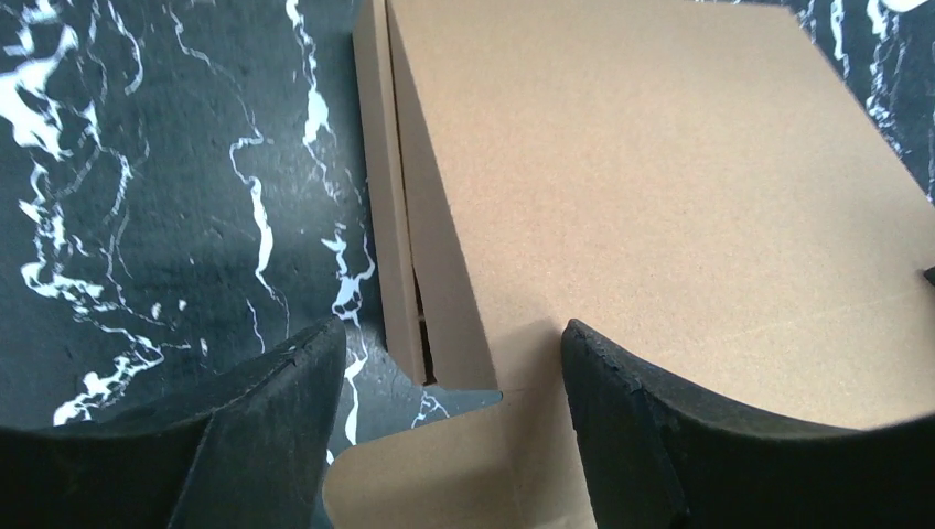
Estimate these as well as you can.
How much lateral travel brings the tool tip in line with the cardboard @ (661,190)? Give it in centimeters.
Right by 8.3 cm
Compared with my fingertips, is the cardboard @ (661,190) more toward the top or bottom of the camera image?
Top
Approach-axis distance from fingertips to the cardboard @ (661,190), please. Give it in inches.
2.5 in
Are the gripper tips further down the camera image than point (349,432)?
No
